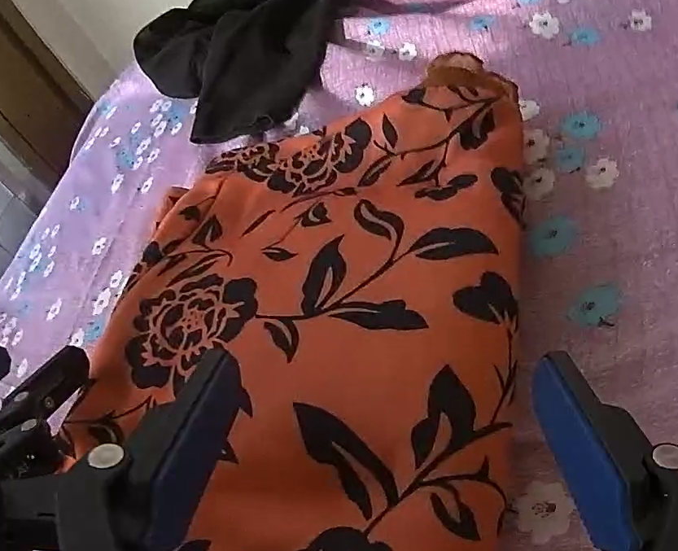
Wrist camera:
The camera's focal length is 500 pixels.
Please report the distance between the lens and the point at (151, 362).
228 millimetres

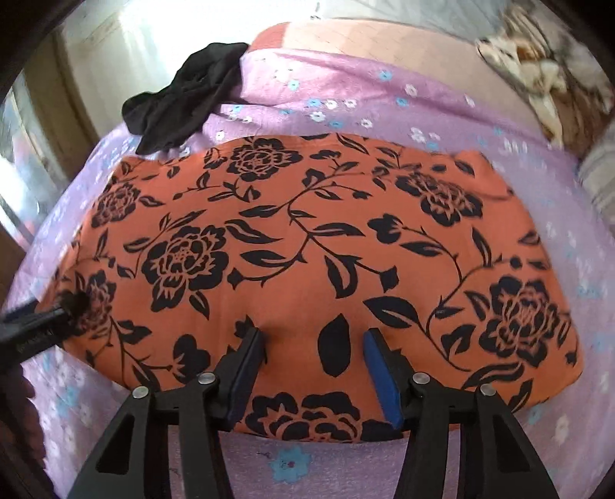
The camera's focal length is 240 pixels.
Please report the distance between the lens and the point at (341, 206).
160 millimetres

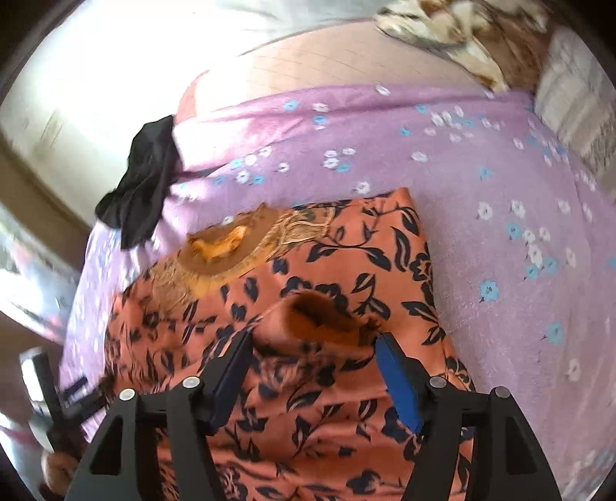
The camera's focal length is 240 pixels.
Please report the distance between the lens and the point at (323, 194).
298 millimetres

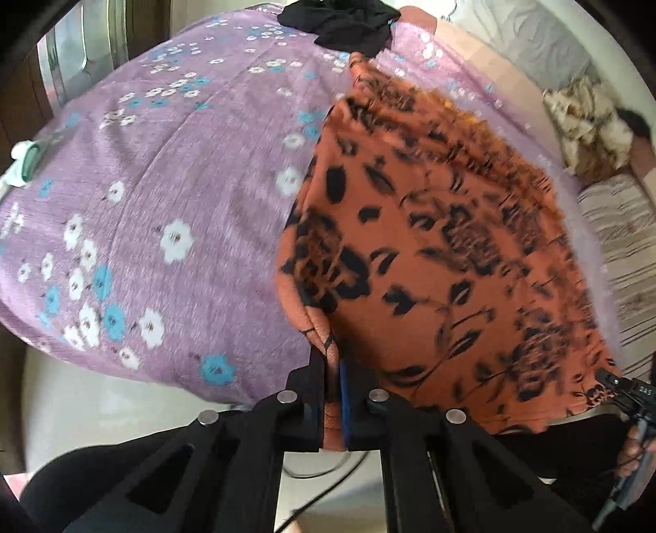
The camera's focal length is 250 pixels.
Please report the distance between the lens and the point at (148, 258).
124 millimetres

